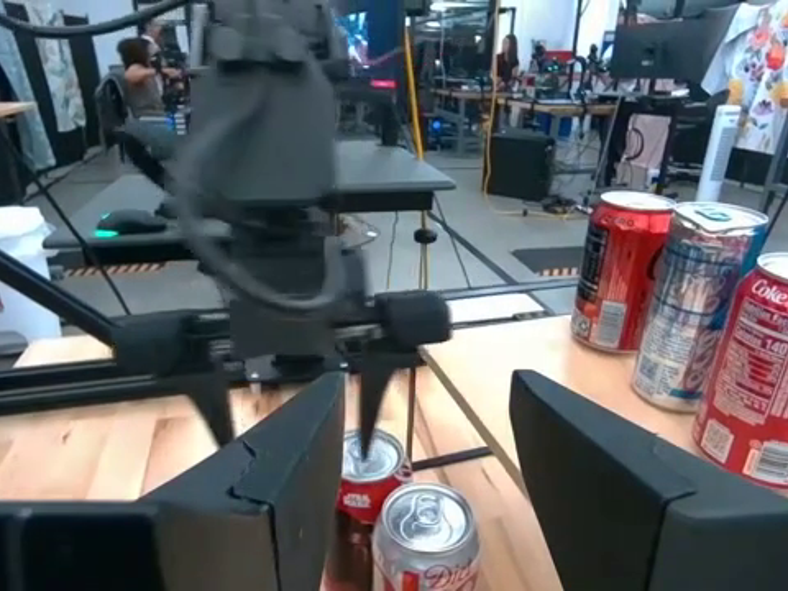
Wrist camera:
Q1. Check the wrist cam and decide if the hand goes up or down to aim at the Diet Coke can at x=426, y=539.
A1. down

Q2. Determine whether the slim can at x=718, y=235 is within 71cm of the end-effector fingertips. Answer yes or no.
A2. Yes

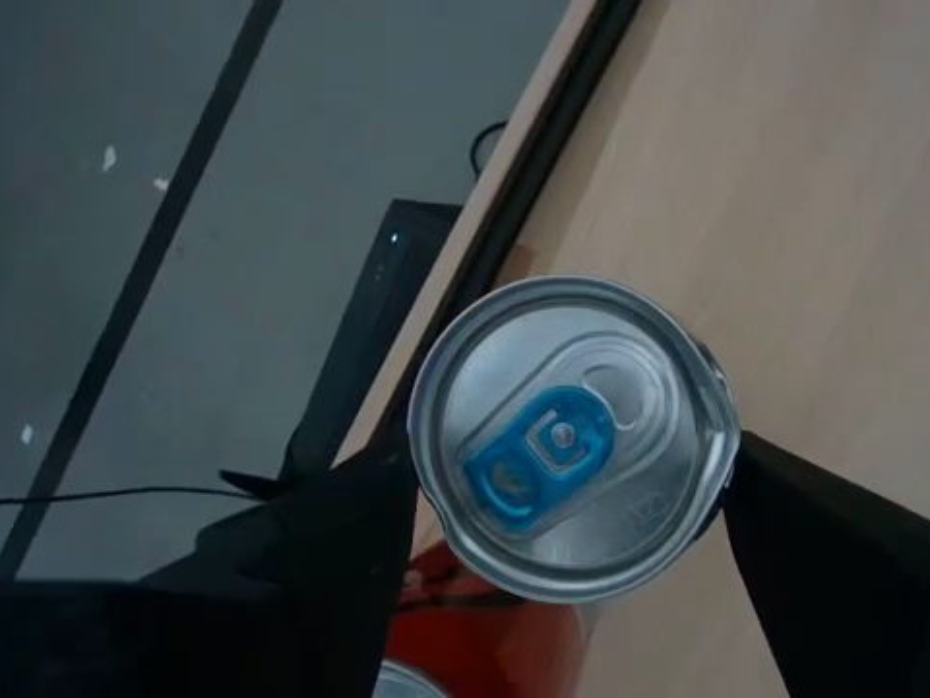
Q3. Check the wrist cam and decide if the hand goes up or down to aim at the canned beverage at x=576, y=429.
A3. up

Q4. Determine whether the red can at x=491, y=646 is within 2cm of the end-effector fingertips. Answer yes or no.
A4. No

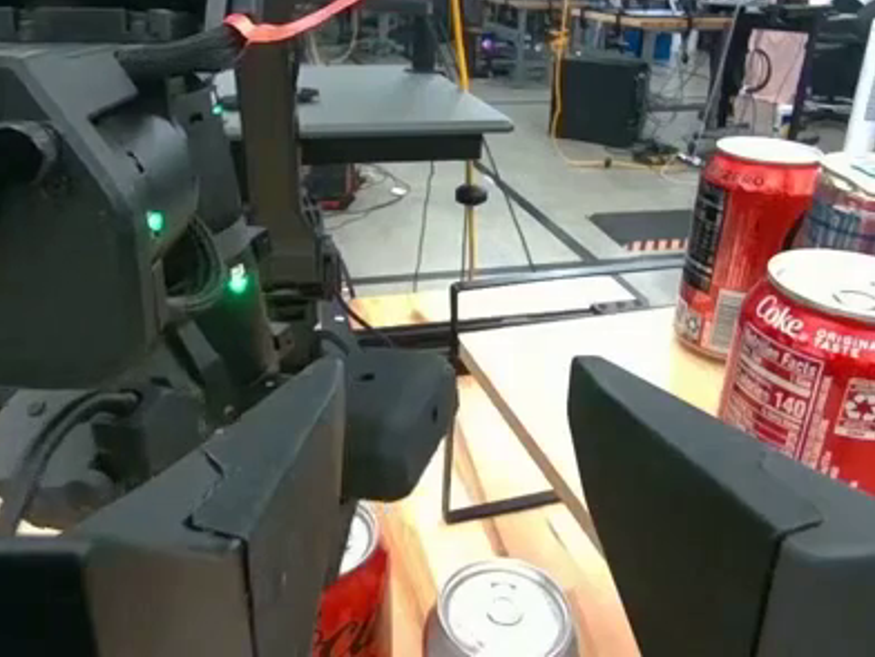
Q5. Determine whether the Diet Coke can at x=762, y=173 is within 20cm of the end-effector fingertips. Answer yes or no.
A5. No

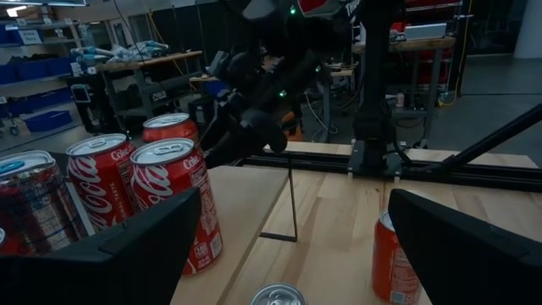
Q6. Determine whether the slim can at x=40, y=217 is within 30cm of the end-effector fingertips. Answer yes or no.
A6. Yes

